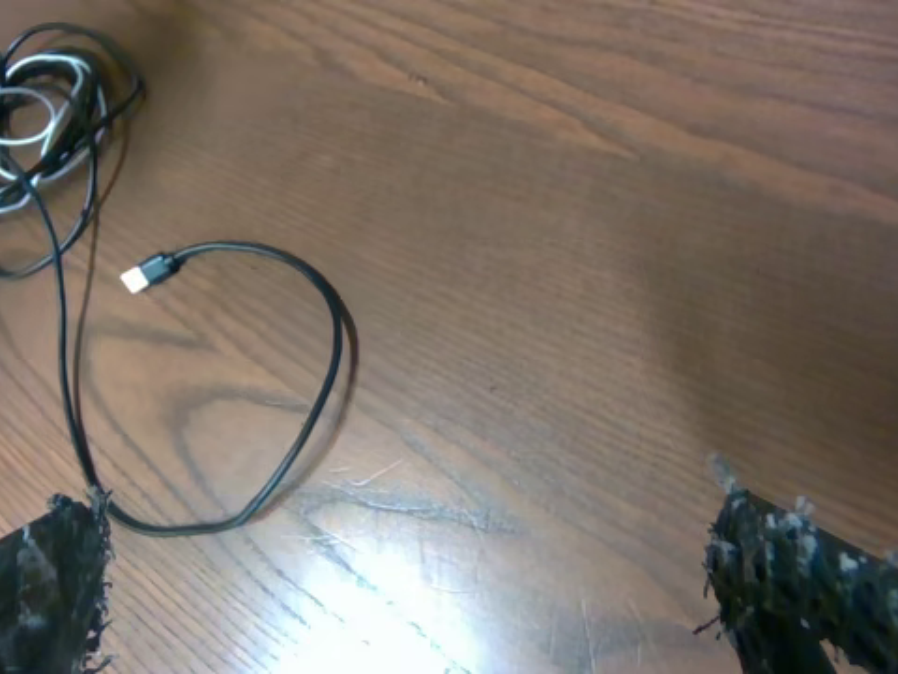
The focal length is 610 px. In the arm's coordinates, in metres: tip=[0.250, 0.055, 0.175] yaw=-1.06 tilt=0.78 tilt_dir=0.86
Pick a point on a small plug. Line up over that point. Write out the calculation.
Small plug: at (158, 268)
Spot straight below the gripper: (536, 533)
Offset right in the picture ≈ -0.216 m
Offset up in the picture ≈ 0.152 m
Picture right, in the arm's axes = (cos(yaw), sin(yaw)) = (cos(-1.06), sin(-1.06)) = (0.489, -0.872)
Picture up, in the arm's axes = (-sin(yaw), cos(yaw)) = (0.872, 0.489)
Move = offset right · picture right + offset up · picture up = -0.216 · (0.489, -0.872) + 0.152 · (0.872, 0.489) = (0.027, 0.263) m
New position = tip + move = (0.250, 0.055) + (0.027, 0.263) = (0.277, 0.318) m
Length of the move = √(0.027² + 0.263²) = 0.264 m
Lined up to begin with (within 0.02 m)? 0.264 ≥ 0.02, so no
